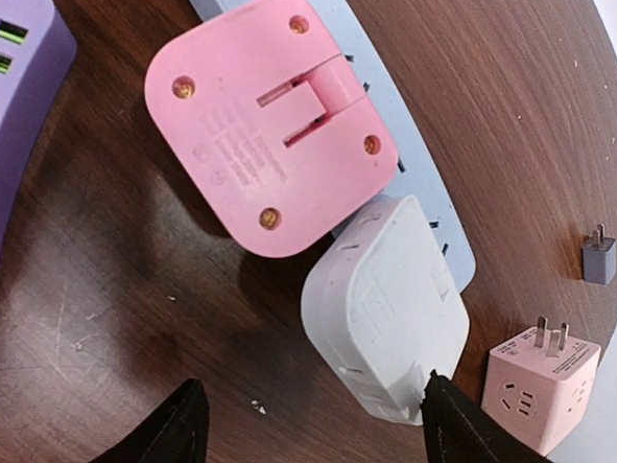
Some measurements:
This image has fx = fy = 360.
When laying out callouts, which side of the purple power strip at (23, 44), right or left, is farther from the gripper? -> left
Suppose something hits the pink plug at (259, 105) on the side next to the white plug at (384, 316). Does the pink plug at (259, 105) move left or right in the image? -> left
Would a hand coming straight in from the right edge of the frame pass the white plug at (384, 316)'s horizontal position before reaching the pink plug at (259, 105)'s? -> yes
